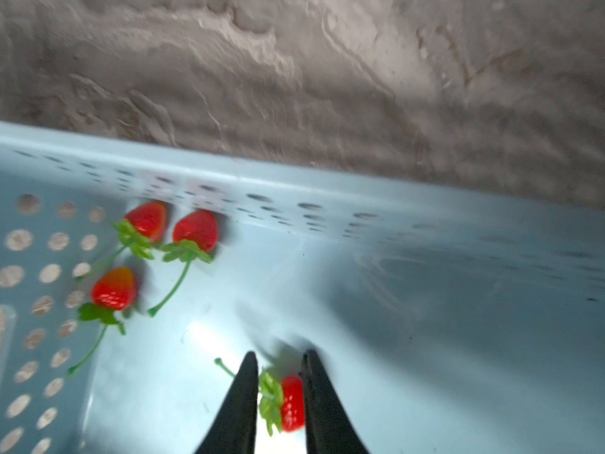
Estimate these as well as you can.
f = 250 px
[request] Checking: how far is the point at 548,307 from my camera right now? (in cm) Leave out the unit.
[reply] 12.5
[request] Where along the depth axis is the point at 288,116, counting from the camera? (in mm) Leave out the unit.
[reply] 147
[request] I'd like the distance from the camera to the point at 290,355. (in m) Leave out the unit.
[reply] 0.135
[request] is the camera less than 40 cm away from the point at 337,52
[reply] yes
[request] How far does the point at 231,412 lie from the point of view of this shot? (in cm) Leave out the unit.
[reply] 6.6
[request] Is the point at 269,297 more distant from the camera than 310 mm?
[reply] no
